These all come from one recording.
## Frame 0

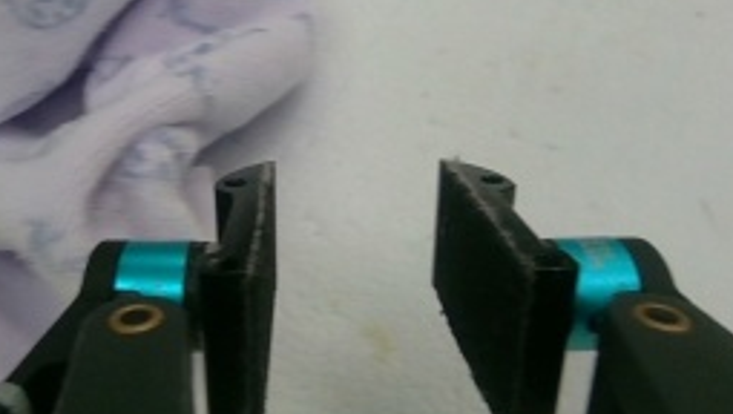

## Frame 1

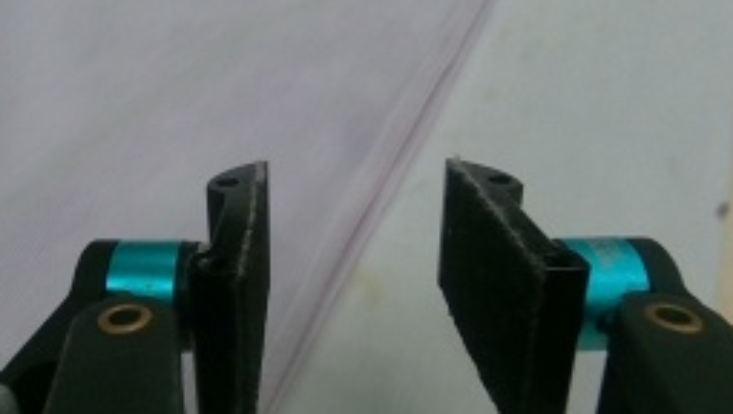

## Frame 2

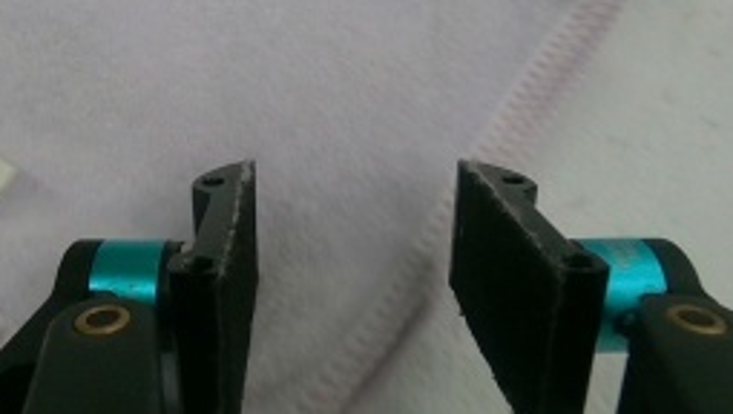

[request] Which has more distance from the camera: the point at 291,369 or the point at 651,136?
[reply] The farther one is the point at 651,136.
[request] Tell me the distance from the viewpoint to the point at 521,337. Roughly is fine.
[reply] Roughly 0.08 m.
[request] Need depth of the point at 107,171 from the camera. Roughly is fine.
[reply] The point at 107,171 sits about 0.12 m away.
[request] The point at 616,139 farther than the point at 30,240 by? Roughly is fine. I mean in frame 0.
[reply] 0.04 m.
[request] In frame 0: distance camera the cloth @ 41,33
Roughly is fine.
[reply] It's about 0.17 m away.
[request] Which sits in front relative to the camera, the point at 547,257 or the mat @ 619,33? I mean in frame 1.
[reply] the point at 547,257
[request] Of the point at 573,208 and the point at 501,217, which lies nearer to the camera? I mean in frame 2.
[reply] It looks like the point at 501,217 is nearer.
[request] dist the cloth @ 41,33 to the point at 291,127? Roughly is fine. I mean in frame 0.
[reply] Roughly 0.08 m in a straight line.
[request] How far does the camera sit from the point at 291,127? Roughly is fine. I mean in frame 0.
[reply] The depth is 0.20 m.
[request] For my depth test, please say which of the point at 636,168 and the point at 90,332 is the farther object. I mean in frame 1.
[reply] Farther: the point at 636,168
